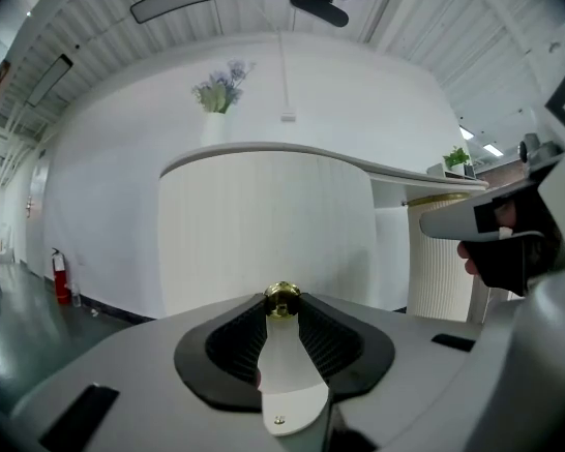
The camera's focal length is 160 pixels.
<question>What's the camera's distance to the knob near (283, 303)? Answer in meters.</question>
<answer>0.104 m</answer>
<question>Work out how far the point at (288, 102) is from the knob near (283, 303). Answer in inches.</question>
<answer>44.5 in</answer>
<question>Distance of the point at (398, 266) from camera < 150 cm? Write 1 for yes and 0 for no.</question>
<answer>1</answer>
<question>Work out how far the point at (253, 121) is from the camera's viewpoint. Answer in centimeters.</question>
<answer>82.6 cm</answer>
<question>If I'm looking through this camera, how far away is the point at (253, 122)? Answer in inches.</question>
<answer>32.5 in</answer>
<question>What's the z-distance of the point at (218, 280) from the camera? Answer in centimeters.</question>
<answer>11.2 cm</answer>
